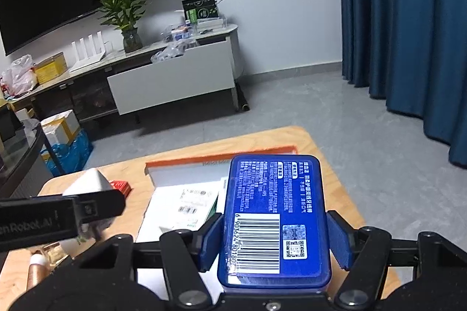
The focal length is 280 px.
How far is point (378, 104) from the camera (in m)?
1.402
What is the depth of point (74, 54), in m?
1.278
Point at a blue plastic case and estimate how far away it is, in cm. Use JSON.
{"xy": [274, 237], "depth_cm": 12.2}
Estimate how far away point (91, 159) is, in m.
1.219
